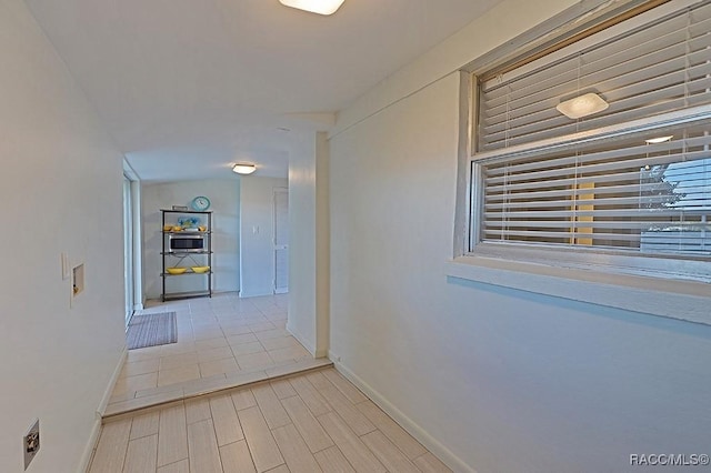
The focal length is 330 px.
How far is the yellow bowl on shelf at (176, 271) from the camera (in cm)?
587.5
